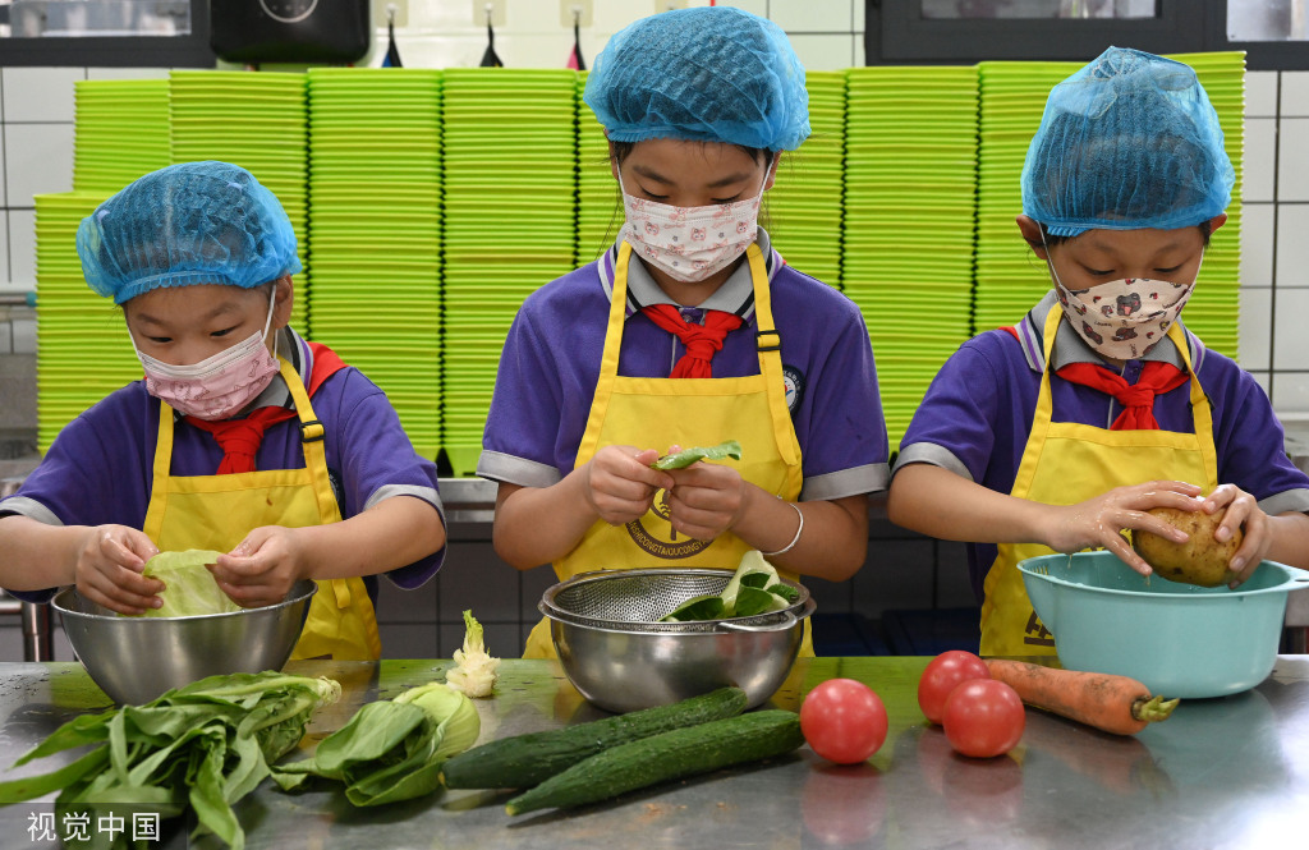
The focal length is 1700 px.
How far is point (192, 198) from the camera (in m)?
1.870
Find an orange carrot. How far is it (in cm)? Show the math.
Pixel: (1084, 695)
Endpoints: (987, 667), (1166, 716)
Span in the image = sqrt((1166 - 987)^2 + (716 - 667)^2) = 186 px
Actual span: about 16.7 cm
Distance = focal length * actual span / span in the image = 1700 * 16.7 / 186 = 152.6 cm
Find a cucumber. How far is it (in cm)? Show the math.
Pixel: (578, 743)
Endpoints: (444, 780), (745, 695)
Span in the image = sqrt((745 - 444)^2 + (780 - 695)^2) = 313 px
Actual span: about 26.0 cm
Distance = focal length * actual span / span in the image = 1700 * 26.0 / 313 = 141.2 cm
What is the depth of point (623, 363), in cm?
194.7
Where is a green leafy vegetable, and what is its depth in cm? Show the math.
Pixel: (393, 745)
Endpoints: (283, 788), (477, 711)
Span in the image = sqrt((477 - 283)^2 + (788 - 711)^2) = 209 px
Actual span: about 17.4 cm
Distance = focal length * actual span / span in the image = 1700 * 17.4 / 209 = 141.5 cm
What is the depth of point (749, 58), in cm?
181.5
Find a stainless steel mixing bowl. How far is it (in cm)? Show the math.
Pixel: (661, 649)
Endpoints: (551, 629), (798, 649)
Span in the image = sqrt((798 - 551)^2 + (649 - 629)^2) = 248 px
Actual span: about 22.1 cm
Distance = focal length * actual span / span in the image = 1700 * 22.1 / 248 = 151.5 cm
